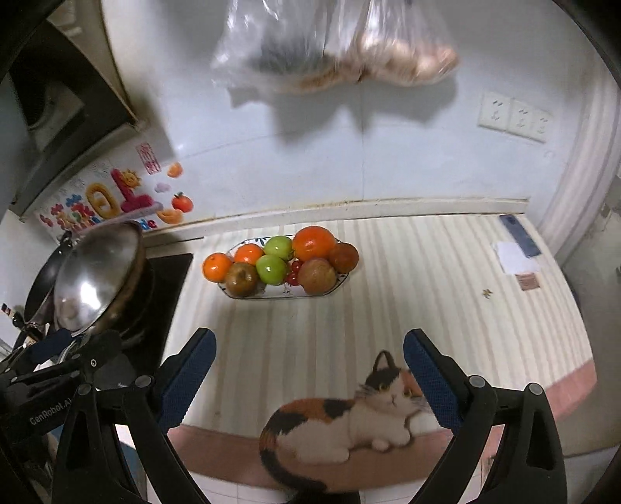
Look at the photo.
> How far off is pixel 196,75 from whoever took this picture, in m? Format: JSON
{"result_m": 0.300}
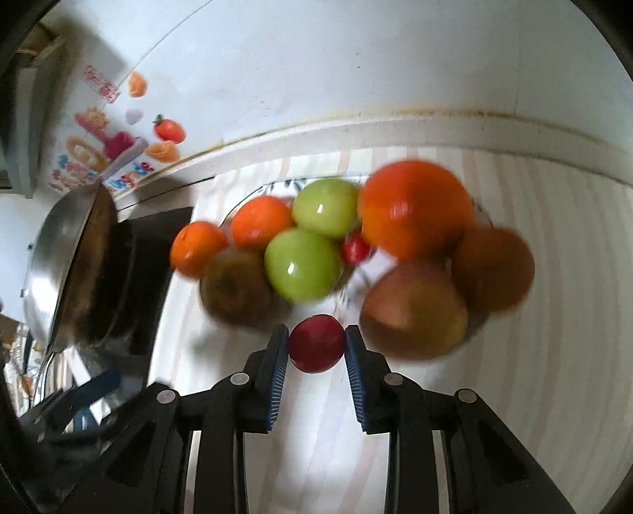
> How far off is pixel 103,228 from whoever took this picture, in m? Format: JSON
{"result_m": 0.245}
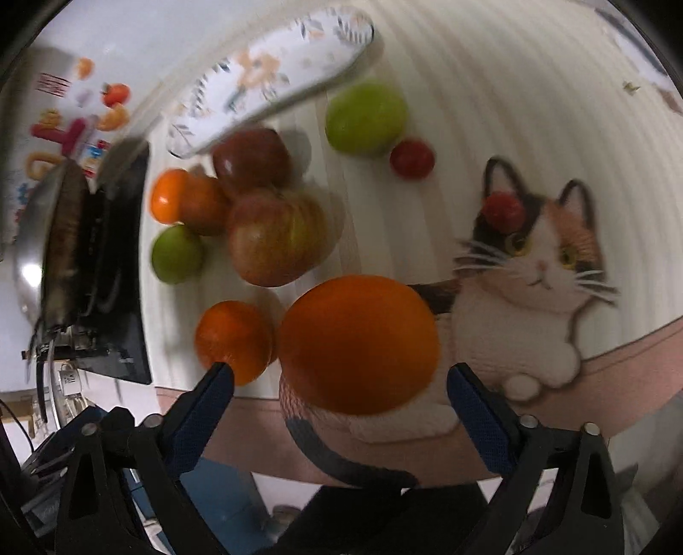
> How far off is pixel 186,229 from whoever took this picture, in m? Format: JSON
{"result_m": 0.209}
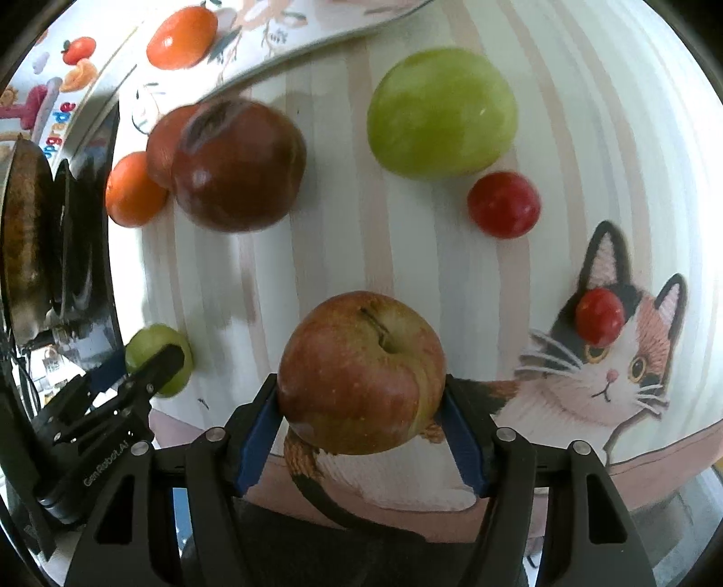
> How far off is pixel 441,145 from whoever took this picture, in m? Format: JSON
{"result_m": 0.080}
